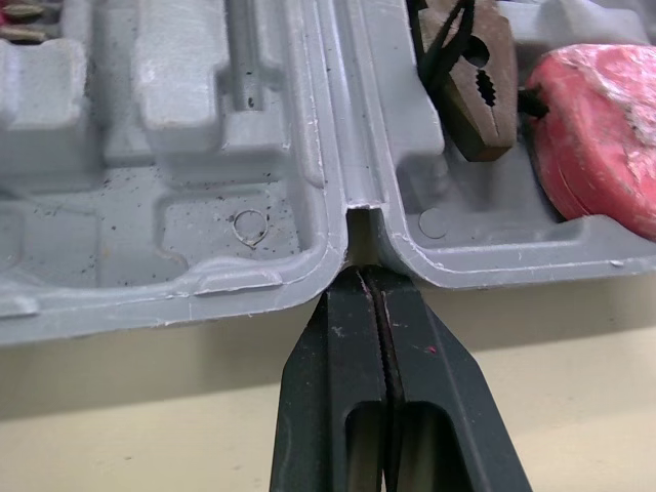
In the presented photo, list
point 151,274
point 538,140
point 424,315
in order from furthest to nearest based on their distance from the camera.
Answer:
1. point 538,140
2. point 151,274
3. point 424,315

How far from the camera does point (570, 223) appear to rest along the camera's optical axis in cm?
10.4

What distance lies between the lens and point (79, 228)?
9.4 centimetres

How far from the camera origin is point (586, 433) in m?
0.10

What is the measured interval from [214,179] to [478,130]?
6.7 centimetres

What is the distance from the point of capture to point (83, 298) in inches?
2.75

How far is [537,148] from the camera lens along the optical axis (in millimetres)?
116

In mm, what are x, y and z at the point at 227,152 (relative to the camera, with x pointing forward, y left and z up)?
(92, 24, 22)

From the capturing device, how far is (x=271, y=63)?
9.5 centimetres

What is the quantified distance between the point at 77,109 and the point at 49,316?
0.04 meters

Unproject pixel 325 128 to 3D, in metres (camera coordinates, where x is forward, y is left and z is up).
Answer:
(0.087, 0.001, 0.026)

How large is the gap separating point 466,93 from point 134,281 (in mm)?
93

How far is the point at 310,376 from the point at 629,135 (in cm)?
10.1

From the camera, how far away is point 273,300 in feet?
0.24

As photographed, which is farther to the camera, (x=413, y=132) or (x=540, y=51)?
(x=540, y=51)

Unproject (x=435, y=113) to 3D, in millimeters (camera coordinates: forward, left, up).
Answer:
(97, -25, 33)

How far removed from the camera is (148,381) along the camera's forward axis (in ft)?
0.28

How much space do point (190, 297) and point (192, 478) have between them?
40mm

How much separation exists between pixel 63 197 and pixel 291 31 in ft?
0.22

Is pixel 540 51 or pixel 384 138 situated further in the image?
pixel 540 51

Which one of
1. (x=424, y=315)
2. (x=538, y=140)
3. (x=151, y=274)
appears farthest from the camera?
(x=538, y=140)

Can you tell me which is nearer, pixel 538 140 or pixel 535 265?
pixel 535 265

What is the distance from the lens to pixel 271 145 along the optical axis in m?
0.10
